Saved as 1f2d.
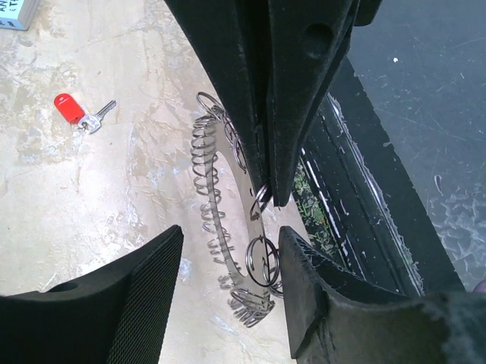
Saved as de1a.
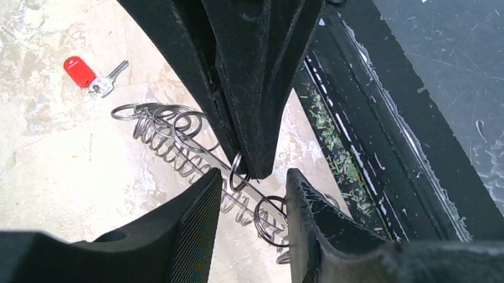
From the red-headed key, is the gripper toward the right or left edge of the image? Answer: right
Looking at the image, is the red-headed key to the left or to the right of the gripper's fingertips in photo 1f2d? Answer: left
